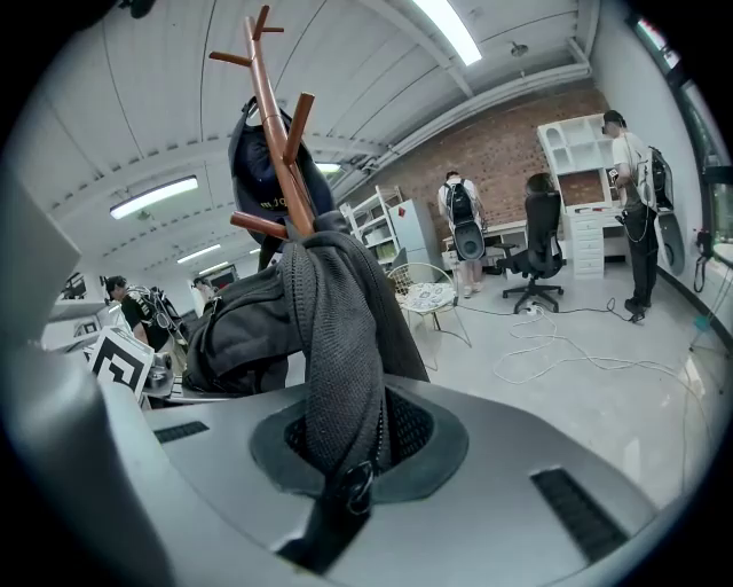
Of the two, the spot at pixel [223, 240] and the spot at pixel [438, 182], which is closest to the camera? The spot at pixel [438, 182].
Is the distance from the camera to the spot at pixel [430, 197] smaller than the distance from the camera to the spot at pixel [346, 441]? No.
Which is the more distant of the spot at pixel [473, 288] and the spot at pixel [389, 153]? The spot at pixel [389, 153].
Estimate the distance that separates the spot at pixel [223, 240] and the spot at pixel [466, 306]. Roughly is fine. 18 ft.
